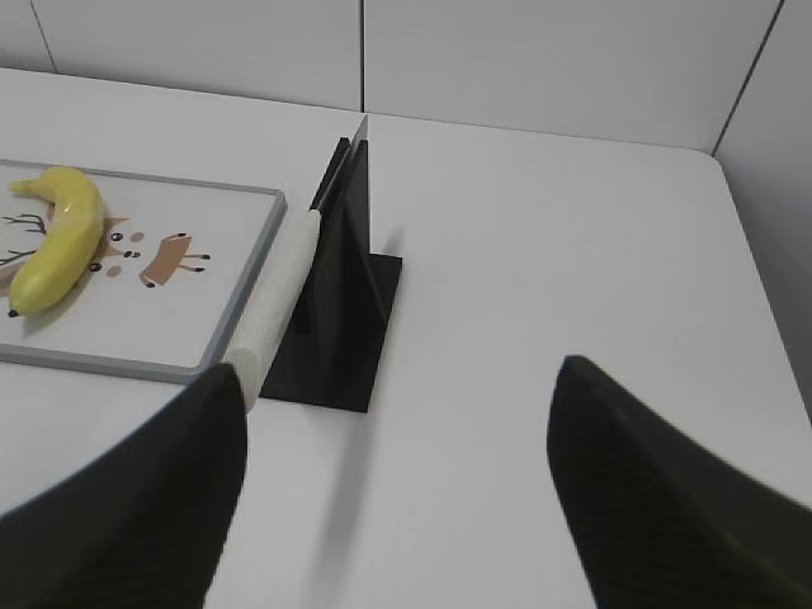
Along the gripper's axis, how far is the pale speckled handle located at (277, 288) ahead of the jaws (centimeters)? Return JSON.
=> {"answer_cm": 18.0}
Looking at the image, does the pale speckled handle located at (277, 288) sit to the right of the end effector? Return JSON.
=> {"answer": false}
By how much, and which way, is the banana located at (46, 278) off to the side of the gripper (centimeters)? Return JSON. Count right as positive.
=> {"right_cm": -25.5}
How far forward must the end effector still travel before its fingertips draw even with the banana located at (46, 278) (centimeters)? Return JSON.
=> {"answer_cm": 32.7}
